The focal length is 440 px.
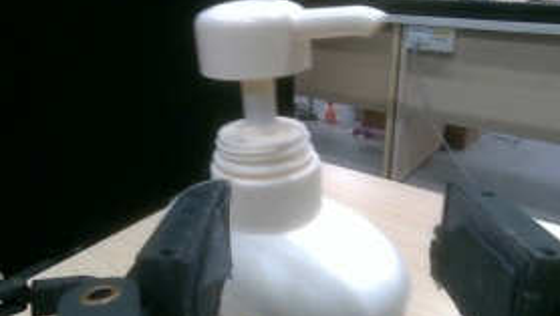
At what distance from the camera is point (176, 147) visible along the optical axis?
4.992ft

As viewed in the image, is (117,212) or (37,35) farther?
(117,212)

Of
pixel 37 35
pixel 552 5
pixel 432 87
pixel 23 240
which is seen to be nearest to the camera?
pixel 552 5

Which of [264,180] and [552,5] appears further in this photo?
[552,5]

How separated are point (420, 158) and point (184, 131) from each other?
1.06m

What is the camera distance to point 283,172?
0.428 ft

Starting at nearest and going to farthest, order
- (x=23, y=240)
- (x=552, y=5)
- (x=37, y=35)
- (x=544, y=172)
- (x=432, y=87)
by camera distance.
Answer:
1. (x=552, y=5)
2. (x=37, y=35)
3. (x=23, y=240)
4. (x=432, y=87)
5. (x=544, y=172)

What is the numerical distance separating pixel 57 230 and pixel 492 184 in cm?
167.1

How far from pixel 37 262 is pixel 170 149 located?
52.2 centimetres

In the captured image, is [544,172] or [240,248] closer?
[240,248]

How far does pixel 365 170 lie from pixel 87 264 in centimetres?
169.7

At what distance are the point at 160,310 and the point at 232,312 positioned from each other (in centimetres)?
6.9

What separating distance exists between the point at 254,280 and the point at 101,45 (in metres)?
1.24

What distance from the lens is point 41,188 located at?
1.20 meters

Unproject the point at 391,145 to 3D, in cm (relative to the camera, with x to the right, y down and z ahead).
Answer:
(46.3, -4.8, 179.9)

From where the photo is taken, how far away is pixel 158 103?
4.632 ft

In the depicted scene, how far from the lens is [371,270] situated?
12.7 centimetres

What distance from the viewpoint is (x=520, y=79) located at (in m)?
1.43

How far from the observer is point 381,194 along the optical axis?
52.0 cm

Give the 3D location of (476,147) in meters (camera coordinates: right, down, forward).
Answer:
(1.006, -0.051, 2.207)

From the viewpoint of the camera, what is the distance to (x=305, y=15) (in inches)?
4.62

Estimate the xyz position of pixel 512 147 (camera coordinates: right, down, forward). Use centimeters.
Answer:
(118.8, -5.1, 219.1)

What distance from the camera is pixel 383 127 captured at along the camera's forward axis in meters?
2.31
